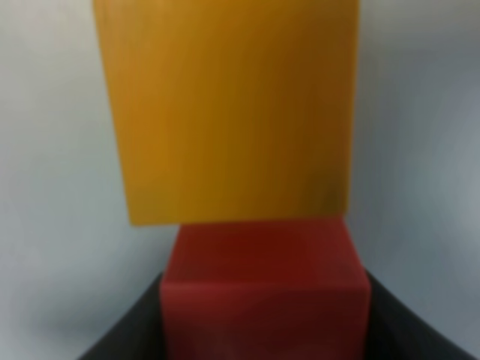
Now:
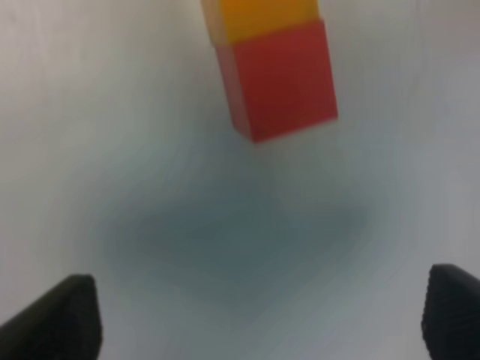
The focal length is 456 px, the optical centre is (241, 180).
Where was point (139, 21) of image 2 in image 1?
[21, 60]
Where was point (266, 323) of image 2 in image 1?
out of view
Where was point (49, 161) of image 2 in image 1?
out of view
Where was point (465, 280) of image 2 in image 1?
on the gripper
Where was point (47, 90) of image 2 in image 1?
out of view
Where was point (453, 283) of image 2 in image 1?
on the gripper
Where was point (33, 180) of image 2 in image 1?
out of view
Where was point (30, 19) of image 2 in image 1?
out of view
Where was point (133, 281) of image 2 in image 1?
out of view
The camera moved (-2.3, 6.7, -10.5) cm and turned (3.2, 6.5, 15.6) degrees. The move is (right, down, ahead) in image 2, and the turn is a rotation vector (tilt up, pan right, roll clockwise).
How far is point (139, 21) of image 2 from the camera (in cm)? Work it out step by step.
In image 1: (21, 60)
Lens distortion: small
With the camera's turn undone = (21, 60) rotated by (-3.2, -6.5, -15.6) degrees = (-67, 154)
Shift in x = -67 - 139 = -206 px
Pixels from centre = -67 - 241 = -308 px
Depth = (focal length * move right - pixels from centre * move ahead) / shift = (456 * (-2.3) - (-308) * (-10.5)) / (-206) = (-1048.8 - 3234) / (-206) = -4282.8 / (-206) = 20.8 cm
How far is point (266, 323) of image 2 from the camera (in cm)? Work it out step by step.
In image 1: out of view, so can't triangulate
Estimated depth ~ 26.5 cm
